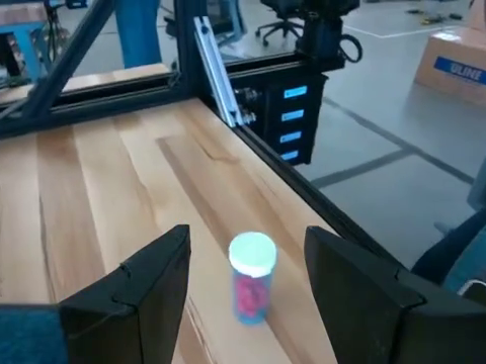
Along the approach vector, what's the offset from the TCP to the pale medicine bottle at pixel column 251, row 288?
0.065 metres
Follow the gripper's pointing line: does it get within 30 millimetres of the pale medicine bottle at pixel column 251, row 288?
no
